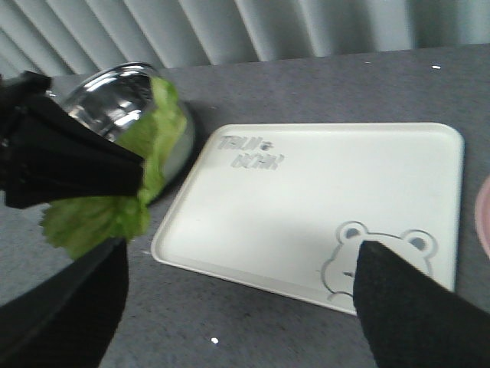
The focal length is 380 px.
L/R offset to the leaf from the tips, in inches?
For the leaf: 3.8 in to the left.
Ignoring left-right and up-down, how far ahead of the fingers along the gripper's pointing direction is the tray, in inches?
Roughly 14.2 in ahead of the tips.
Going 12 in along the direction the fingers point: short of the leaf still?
no
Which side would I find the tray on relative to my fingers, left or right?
Going by the photo, right.
